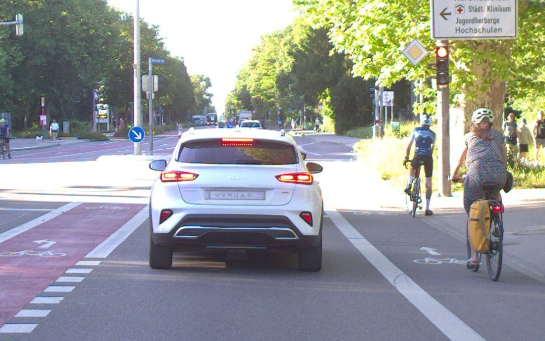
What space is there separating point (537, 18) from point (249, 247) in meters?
21.6

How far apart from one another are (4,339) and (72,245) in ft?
30.1

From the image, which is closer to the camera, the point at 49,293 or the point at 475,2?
the point at 49,293

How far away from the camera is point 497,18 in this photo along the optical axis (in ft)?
115

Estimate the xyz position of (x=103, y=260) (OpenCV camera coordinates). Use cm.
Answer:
(-186, 98, 1857)

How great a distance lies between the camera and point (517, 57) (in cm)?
3846

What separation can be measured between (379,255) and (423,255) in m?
0.55

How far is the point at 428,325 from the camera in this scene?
1311 cm

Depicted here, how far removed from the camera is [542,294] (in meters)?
15.9

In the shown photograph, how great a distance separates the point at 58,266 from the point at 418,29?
1999 centimetres

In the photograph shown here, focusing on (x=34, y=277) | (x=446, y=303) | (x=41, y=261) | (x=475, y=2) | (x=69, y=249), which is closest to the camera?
(x=446, y=303)

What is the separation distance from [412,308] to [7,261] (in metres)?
5.81

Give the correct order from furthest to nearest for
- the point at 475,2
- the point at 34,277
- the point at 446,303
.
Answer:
the point at 475,2 > the point at 34,277 > the point at 446,303

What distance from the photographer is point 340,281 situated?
16.8m

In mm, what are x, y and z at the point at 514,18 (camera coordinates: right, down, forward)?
(5031, -3143, 35107)

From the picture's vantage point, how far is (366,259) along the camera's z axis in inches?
778

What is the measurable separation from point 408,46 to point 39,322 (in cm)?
2799

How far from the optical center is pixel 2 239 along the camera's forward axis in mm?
21455

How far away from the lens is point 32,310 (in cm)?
1357

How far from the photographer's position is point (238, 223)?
1687 centimetres

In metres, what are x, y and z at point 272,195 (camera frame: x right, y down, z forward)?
(0.00, 0.25, 16.97)

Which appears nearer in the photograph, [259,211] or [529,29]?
[259,211]

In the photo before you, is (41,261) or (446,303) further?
(41,261)
